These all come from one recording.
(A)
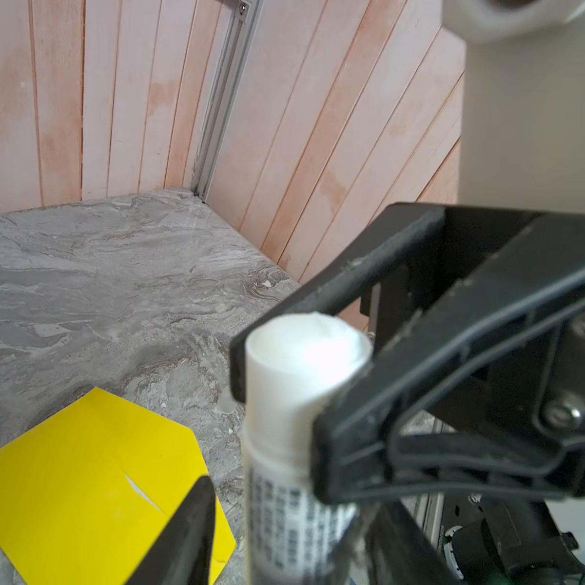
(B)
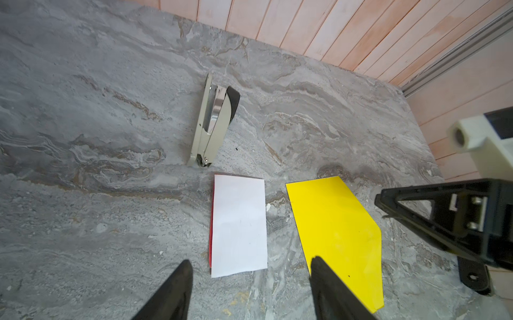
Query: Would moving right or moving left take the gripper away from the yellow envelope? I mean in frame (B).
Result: left
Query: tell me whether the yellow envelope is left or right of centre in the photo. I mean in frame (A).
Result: left
